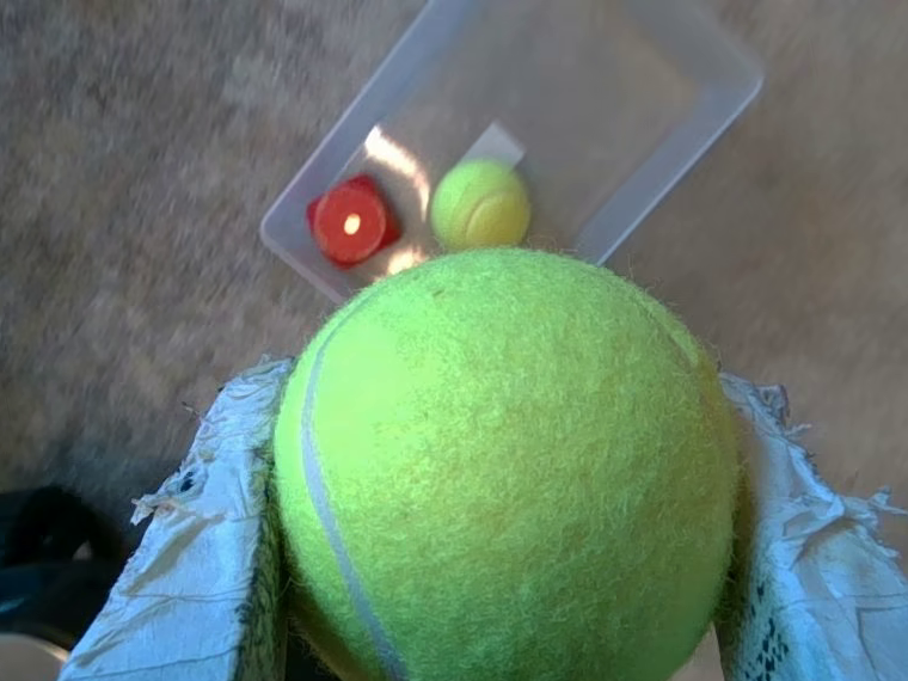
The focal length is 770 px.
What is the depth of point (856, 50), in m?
0.508
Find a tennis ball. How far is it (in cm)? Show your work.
Location: (480, 207)
Edges: (431, 209), (528, 198)
Span in the image = √((528 - 431)² + (209 - 198)²) = 98 px
Actual span ≈ 6.2 cm
Depth = focal length · actual span / span in the image = 770 · 6.2 / 98 = 48.7 cm
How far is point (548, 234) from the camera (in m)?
0.544
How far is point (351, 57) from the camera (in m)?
0.514
